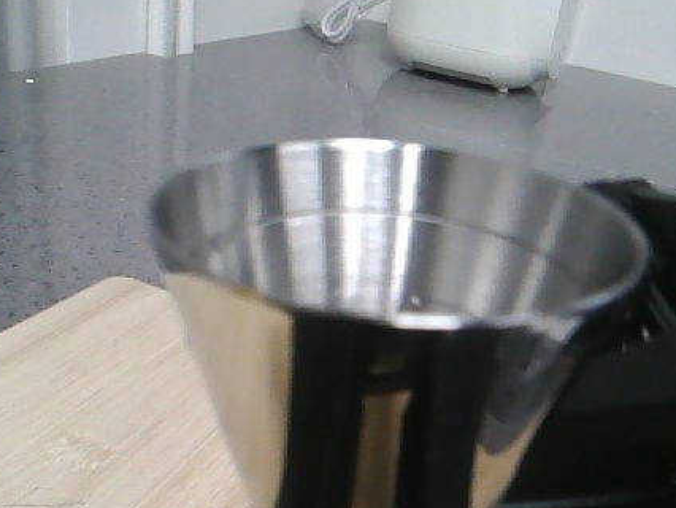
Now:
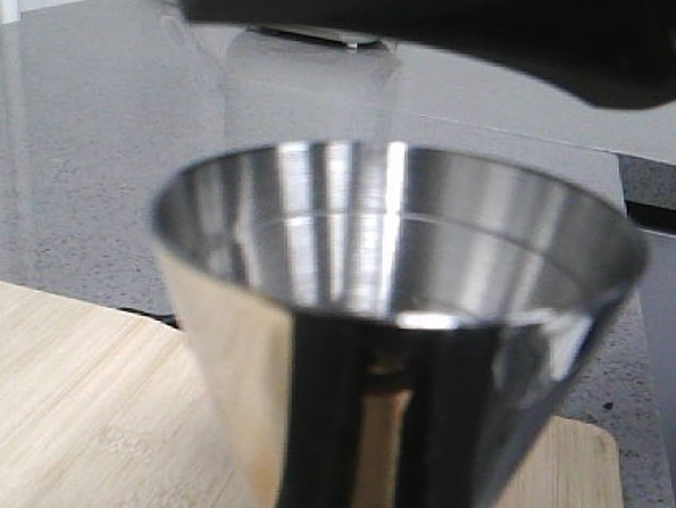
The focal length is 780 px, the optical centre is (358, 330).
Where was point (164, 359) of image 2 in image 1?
hidden
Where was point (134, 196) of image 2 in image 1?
hidden
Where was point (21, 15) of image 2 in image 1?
[194, 47]
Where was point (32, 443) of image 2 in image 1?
[218, 456]
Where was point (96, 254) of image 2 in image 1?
hidden
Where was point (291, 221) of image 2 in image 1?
moved
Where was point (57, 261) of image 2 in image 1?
hidden
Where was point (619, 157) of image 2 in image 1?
out of view
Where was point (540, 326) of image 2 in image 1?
moved
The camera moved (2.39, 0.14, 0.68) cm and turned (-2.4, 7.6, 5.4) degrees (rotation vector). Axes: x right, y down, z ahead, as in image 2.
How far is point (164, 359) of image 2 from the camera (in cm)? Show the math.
Same point in image 1: hidden, so can't triangulate
Depth ≈ 28.1 cm
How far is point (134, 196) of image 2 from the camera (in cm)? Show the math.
Same point in image 1: hidden, so can't triangulate
Depth ≈ 45.6 cm
